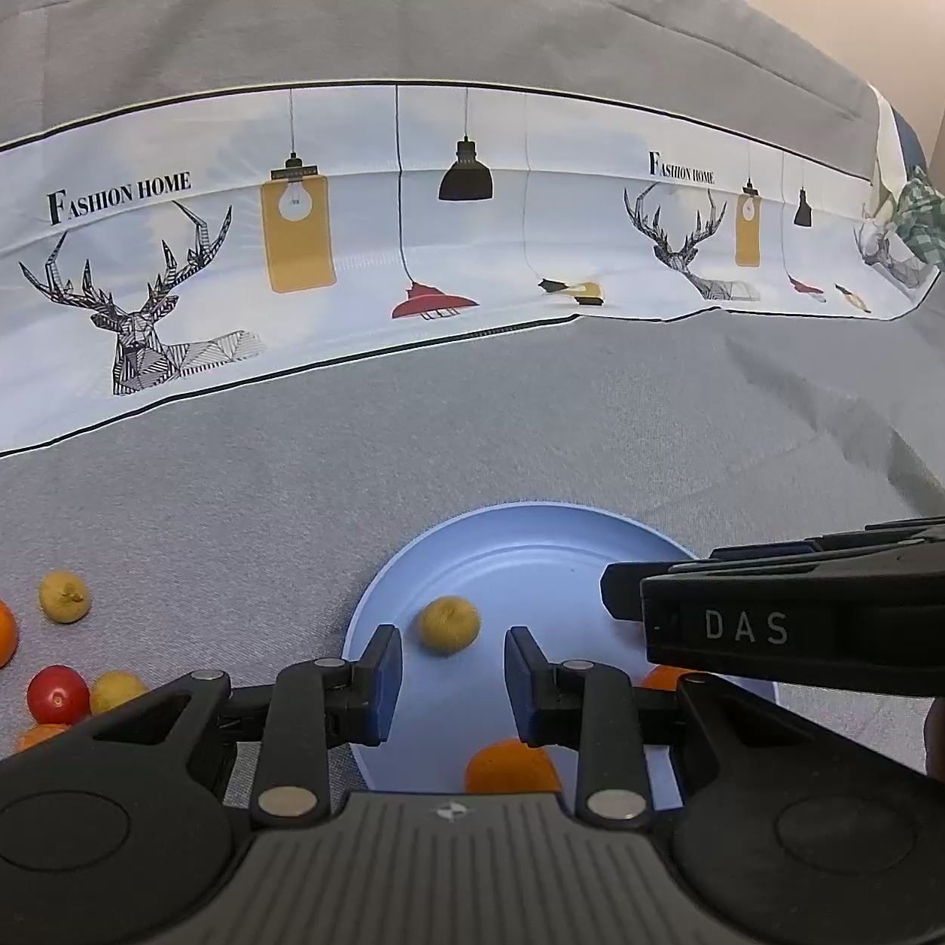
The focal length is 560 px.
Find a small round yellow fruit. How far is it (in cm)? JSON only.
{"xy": [447, 623], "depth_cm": 24.2}
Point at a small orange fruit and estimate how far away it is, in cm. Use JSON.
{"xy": [506, 766], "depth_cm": 19.1}
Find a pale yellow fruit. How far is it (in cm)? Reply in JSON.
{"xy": [62, 592], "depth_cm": 22.2}
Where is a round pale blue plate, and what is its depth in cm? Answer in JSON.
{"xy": [531, 565], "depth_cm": 28.8}
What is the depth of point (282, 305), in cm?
45.0
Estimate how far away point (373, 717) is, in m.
0.102
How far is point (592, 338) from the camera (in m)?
0.464
